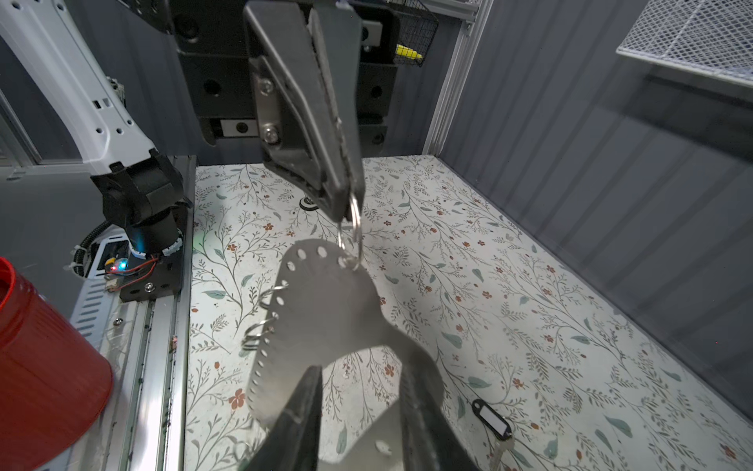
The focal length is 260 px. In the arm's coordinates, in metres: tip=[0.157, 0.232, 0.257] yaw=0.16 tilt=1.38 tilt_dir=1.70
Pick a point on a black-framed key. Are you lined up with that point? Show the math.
Black-framed key: pixel (491, 420)
Going straight down, the gripper lands: below the image
Error right in the image ≈ 0.209 m
Error up in the image ≈ 0.077 m
Image right, in the arm's axes = (cos(yaw), sin(yaw)) = (cos(0.16), sin(0.16)) = (0.987, 0.159)
Image up, in the arm's axes = (-sin(yaw), cos(yaw)) = (-0.159, 0.987)
Move = error right × image right + error up × image up = 0.209 × (0.987, 0.159) + 0.077 × (-0.159, 0.987) = (0.194, 0.109) m
Target = tip + move = (0.157, 0.232) + (0.194, 0.109) = (0.351, 0.341) m
Distance to move = √(0.194² + 0.109²) = 0.223 m
Lined up (within 0.02 m)? 0.223 ≥ 0.02, so no
